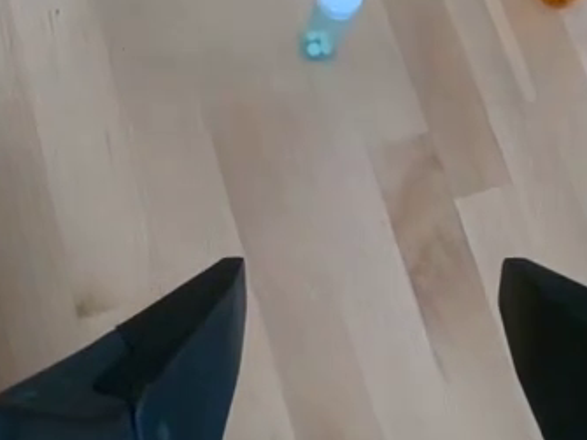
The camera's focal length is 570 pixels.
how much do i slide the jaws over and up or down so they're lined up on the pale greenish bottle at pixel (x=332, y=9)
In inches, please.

left: 0.1 inches / up: 1.6 inches

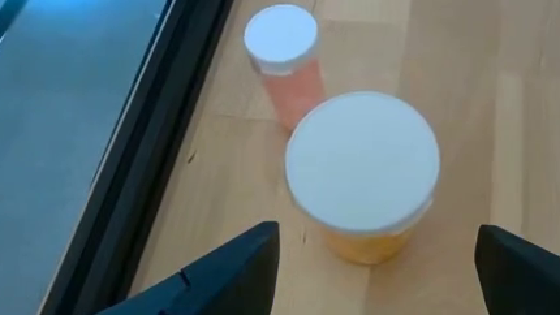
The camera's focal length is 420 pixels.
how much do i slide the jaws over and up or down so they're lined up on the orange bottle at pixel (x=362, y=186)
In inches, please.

left: 0.2 inches / up: 0.4 inches

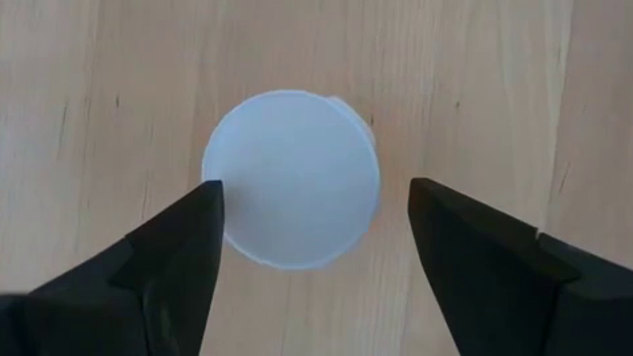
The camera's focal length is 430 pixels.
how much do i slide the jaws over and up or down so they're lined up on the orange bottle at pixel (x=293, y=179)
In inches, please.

left: 0.3 inches / up: 0.3 inches

